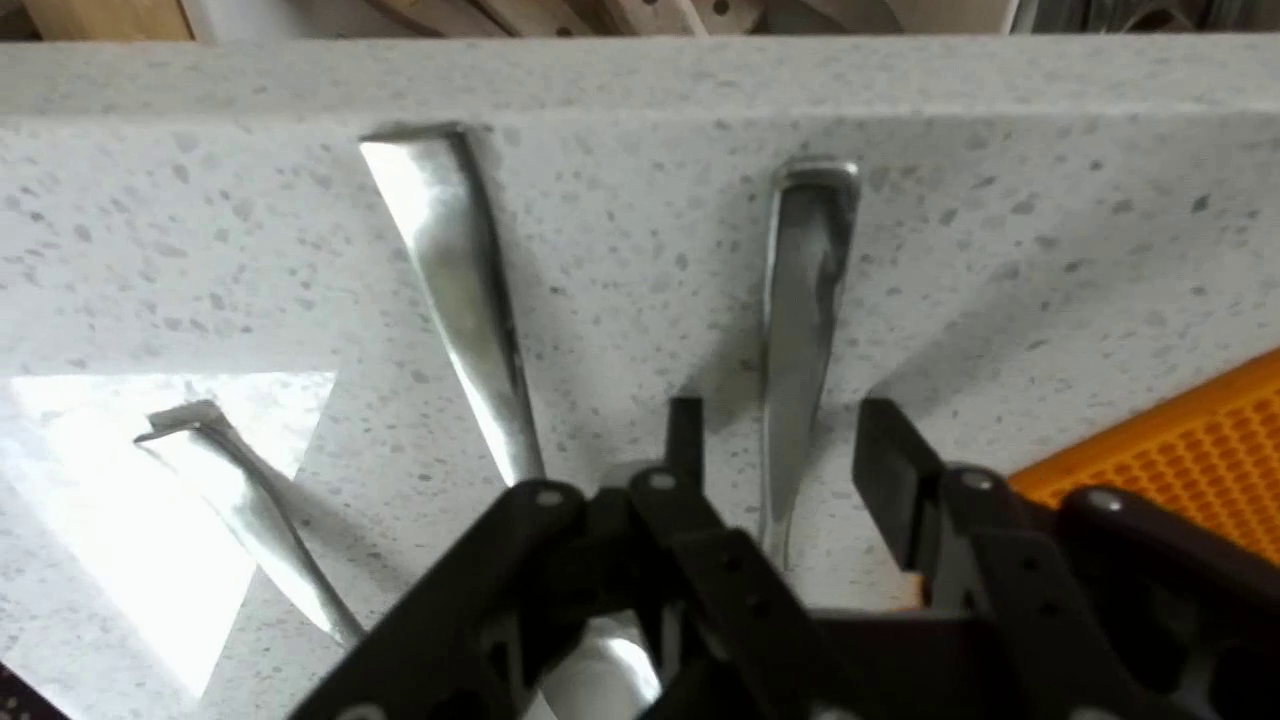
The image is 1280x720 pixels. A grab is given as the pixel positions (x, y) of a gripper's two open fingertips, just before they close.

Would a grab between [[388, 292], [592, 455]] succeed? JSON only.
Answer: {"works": false, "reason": "slips"}

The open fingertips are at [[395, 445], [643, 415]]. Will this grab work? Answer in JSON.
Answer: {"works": true}

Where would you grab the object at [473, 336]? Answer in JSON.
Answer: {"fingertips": [[408, 387], [594, 341]]}

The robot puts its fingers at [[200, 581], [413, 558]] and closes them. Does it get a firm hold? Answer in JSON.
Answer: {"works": true}

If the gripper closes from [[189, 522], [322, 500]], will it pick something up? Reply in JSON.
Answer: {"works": false, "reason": "slips"}

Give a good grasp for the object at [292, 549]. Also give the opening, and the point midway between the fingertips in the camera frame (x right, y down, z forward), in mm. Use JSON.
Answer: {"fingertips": [[247, 578], [369, 558]], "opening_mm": 36, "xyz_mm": [-92, 56, 200]}

